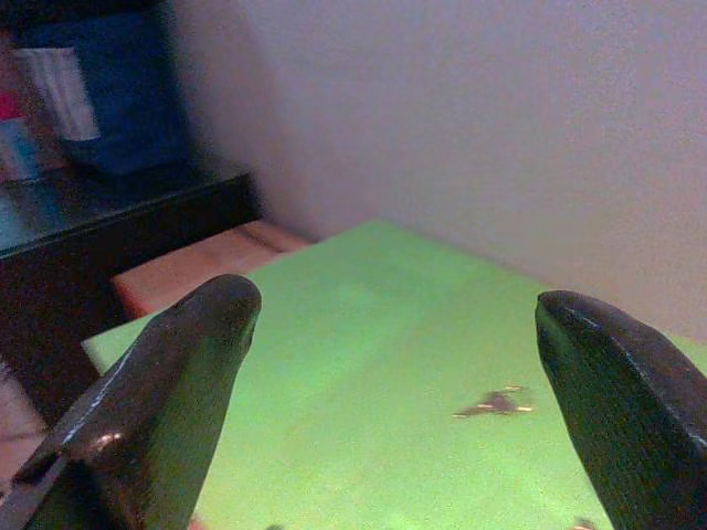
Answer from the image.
am i right that point (297, 406) is further from camera than point (415, 477)
Write 1 for yes and 0 for no. Answer: 1
Point (283, 233) is it farther from camera than point (373, 465)? Write 1 for yes and 0 for no. Answer: 1
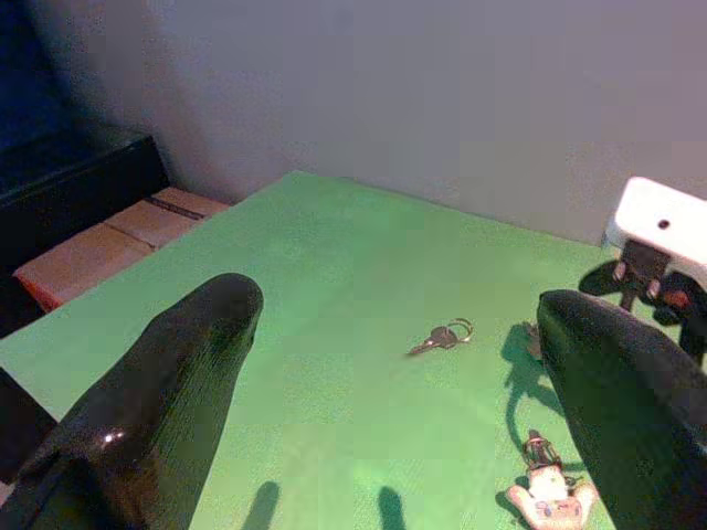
am i right that point (146, 382) is further from camera than point (460, 306)
Write 1 for yes and 0 for no. Answer: 0
Point (548, 87) is it farther from camera than point (45, 88)? Write 1 for yes and 0 for no. Answer: 0
